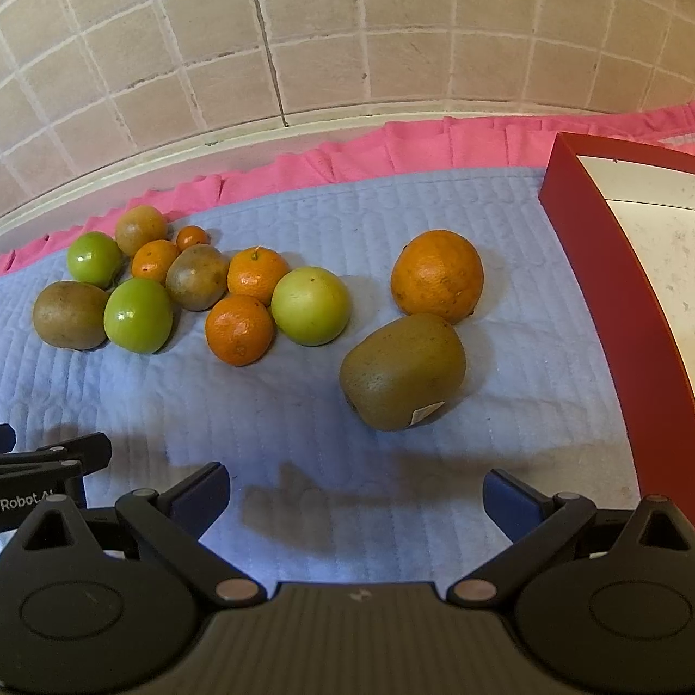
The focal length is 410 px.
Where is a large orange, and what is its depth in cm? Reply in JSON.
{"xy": [437, 276], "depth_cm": 20.7}
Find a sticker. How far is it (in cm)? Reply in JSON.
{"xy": [426, 412], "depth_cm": 19.6}
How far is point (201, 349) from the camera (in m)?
0.245
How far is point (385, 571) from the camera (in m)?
0.185
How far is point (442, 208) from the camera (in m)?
0.282
